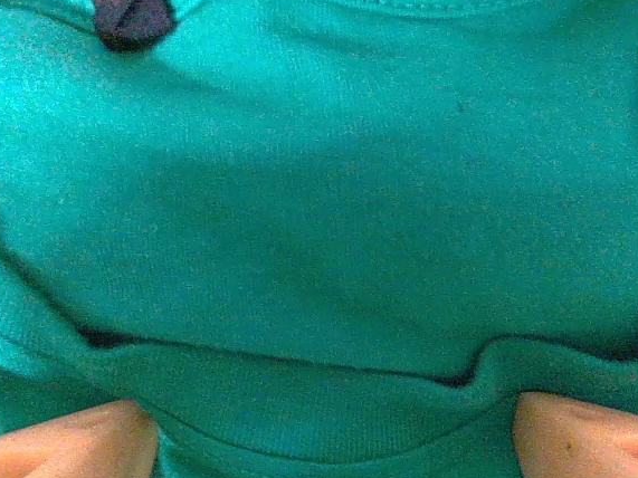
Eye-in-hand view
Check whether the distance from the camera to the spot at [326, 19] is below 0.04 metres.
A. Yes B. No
B.
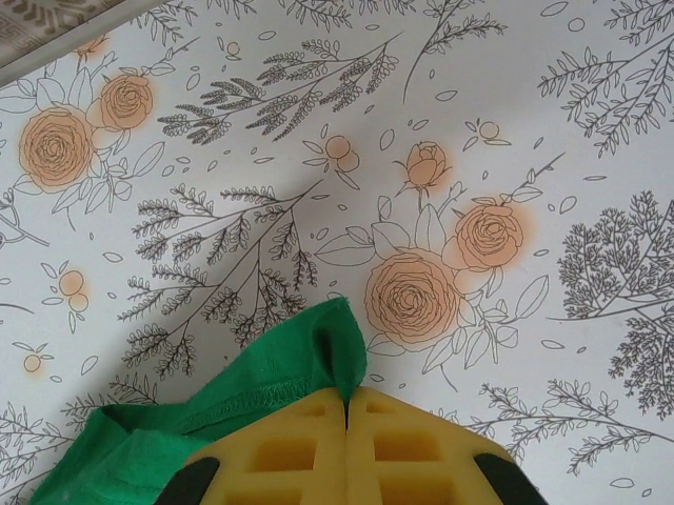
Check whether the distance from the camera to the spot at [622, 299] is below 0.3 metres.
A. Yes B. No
A.
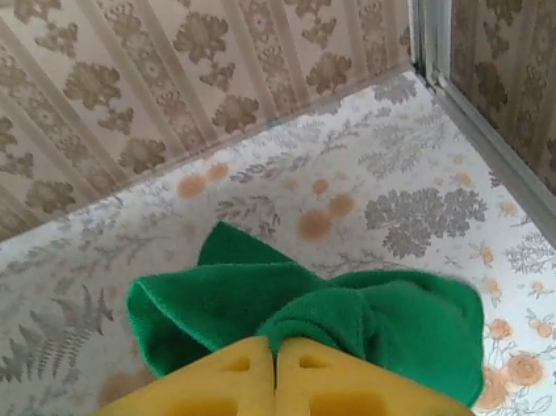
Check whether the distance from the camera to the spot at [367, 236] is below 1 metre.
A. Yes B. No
A.
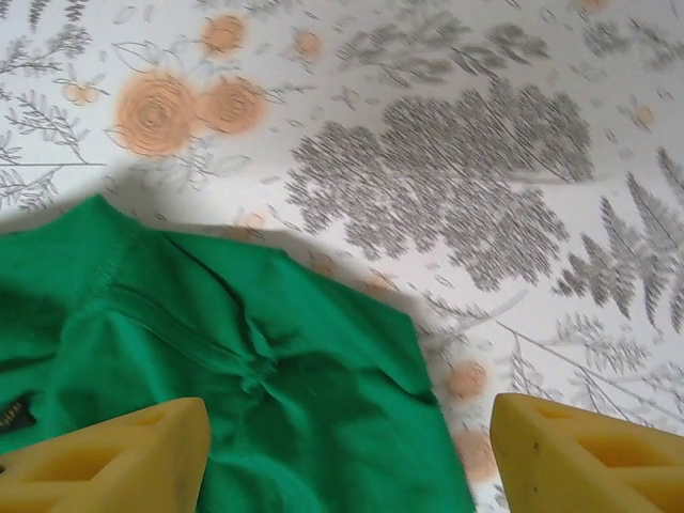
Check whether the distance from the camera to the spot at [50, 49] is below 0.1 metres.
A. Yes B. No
B.
